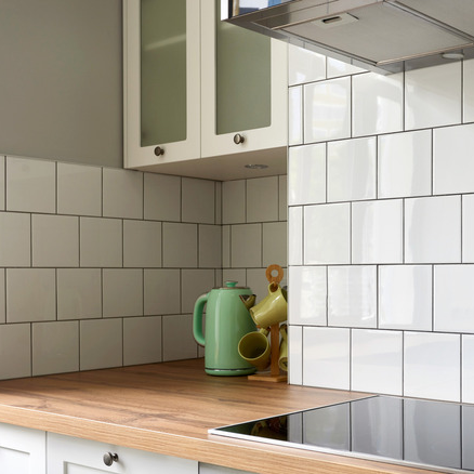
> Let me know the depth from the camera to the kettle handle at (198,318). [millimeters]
It's about 3015 millimeters away.
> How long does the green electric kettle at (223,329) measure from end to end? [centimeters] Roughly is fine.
Looks like 23 centimeters.
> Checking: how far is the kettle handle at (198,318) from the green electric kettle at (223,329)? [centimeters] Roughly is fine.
I get 16 centimeters.
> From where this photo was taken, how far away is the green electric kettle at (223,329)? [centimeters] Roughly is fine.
Maybe 288 centimeters.
